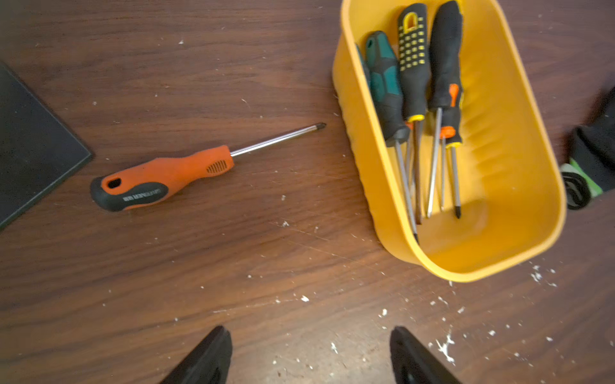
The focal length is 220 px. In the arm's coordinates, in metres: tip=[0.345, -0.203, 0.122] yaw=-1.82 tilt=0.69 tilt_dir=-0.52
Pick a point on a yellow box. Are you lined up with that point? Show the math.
Yellow box: at (374, 163)
Going straight down, the gripper lands at: (283, 289)
Gap right in the picture ≈ 0.067 m
Gap up in the picture ≈ 0.095 m
Picture right, in the arm's axes = (cos(yaw), sin(yaw)) = (cos(-1.82), sin(-1.82)) = (-0.247, -0.969)
Picture up, in the arm's axes = (-sin(yaw), cos(yaw)) = (0.969, -0.247)
Move = gap right × picture right + gap up × picture up = 0.067 × (-0.247, -0.969) + 0.095 × (0.969, -0.247) = (0.076, -0.088) m
Goal = tip + move = (0.345, -0.203) + (0.076, -0.088) = (0.421, -0.291) m
Length of the move = √(0.076² + (-0.088)²) = 0.116 m
Lined up (within 0.02 m)? 0.116 ≥ 0.02, so no
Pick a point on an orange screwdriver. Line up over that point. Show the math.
Orange screwdriver: at (166, 176)
Going straight down, the gripper lands at: (283, 289)
Gap right in the picture ≈ -0.093 m
Gap up in the picture ≈ 0.085 m
Picture right, in the arm's axes = (cos(yaw), sin(yaw)) = (cos(-1.82), sin(-1.82)) = (-0.247, -0.969)
Picture up, in the arm's axes = (-sin(yaw), cos(yaw)) = (0.969, -0.247)
Move = gap right × picture right + gap up × picture up = -0.093 × (-0.247, -0.969) + 0.085 × (0.969, -0.247) = (0.105, 0.069) m
Goal = tip + move = (0.345, -0.203) + (0.105, 0.069) = (0.450, -0.134) m
Length of the move = √(0.105² + 0.069²) = 0.126 m
Lined up before moving (within 0.02 m)? 0.126 ≥ 0.02, so no
